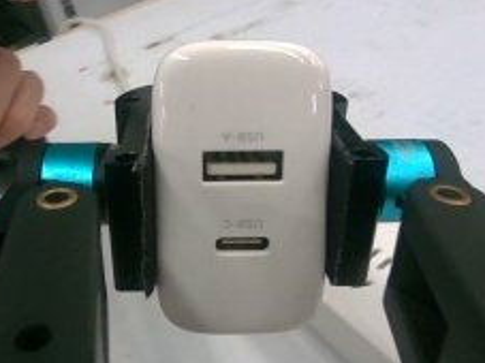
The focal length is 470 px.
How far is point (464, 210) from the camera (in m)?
0.072
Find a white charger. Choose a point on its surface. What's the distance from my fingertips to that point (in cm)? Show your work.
Where the fingertips would meet: at (226, 175), depth: about 11.2 cm
White charger: at (242, 90), depth: about 9.1 cm
Forward = object depth - fingertip depth = 9.1 - 11.2 = -2.1 cm
Right of the fingertips: about 0.1 cm
Down from the fingertips: about -1.8 cm
Distance = sqrt(forward^2 + right^2 + down^2) = sqrt((-2.1)^2 + 0.1^2 + (-1.8)^2) = 2.8 cm
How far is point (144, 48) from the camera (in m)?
0.503
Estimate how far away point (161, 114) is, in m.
0.092
